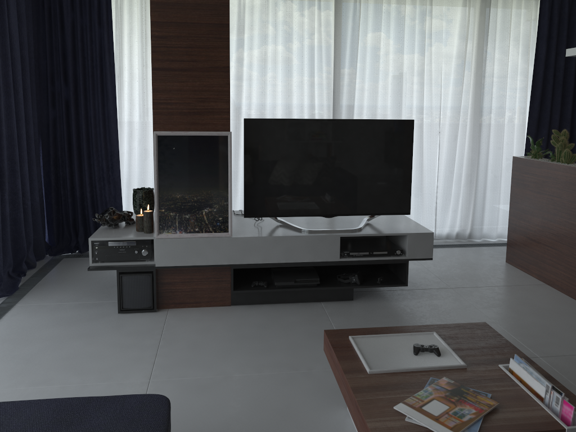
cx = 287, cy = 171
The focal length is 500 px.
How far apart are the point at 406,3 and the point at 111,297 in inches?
147

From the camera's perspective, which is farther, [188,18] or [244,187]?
[244,187]

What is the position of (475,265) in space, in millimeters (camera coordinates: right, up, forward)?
(1656, -828, 4399)

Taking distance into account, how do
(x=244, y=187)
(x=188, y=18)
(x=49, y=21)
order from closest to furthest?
(x=188, y=18)
(x=244, y=187)
(x=49, y=21)

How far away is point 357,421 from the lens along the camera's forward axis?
174cm

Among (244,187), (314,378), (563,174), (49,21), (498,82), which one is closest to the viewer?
(314,378)

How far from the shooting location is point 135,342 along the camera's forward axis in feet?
9.48

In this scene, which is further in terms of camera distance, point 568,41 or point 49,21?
point 568,41

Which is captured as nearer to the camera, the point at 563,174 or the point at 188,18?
the point at 188,18

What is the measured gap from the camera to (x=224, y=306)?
3429 millimetres

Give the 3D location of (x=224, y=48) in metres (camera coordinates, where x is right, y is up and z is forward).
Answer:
(-0.41, 0.80, 3.21)

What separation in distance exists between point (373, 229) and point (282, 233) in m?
0.67

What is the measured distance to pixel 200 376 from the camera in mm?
2534

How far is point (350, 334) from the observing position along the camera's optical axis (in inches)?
89.1

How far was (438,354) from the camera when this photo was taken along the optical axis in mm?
2055

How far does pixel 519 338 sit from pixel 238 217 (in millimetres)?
2114

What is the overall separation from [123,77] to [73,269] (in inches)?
69.2

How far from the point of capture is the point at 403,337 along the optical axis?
7.34ft

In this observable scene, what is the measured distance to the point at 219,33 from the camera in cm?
320

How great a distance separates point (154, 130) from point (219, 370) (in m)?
1.53

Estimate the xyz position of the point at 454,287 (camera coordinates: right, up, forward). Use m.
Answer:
(1.28, -0.90, 3.84)

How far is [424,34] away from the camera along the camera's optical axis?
190 inches

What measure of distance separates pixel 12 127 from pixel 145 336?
78.0 inches
